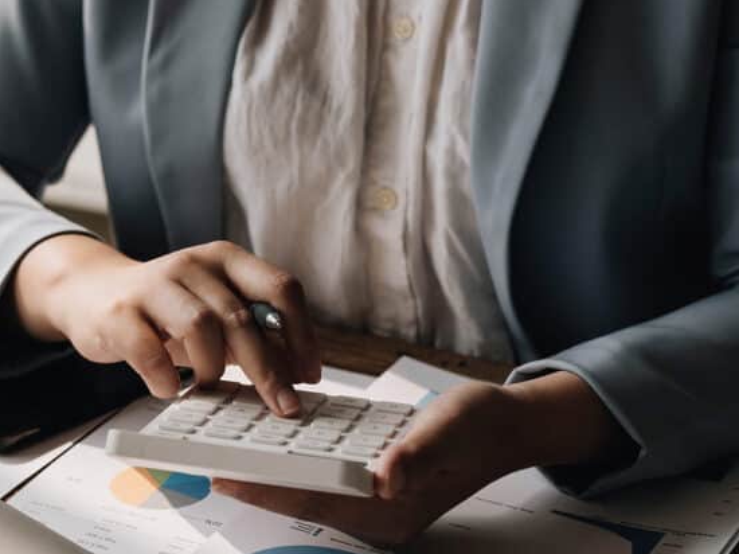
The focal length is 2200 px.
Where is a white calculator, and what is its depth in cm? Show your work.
Position in the image: (268, 440)
Edge pixels: (109, 437), (395, 440)
Apparent span = sqrt((395 - 109)^2 + (440 - 437)^2) = 286 px
True span ≈ 13.0 cm
Depth = focal length * true span / apparent span = 2200 * 13.0 / 286 = 100.0 cm
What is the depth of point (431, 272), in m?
1.303
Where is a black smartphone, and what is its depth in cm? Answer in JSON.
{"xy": [28, 401], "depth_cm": 117.9}
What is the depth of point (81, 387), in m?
1.196
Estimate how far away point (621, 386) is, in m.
1.083
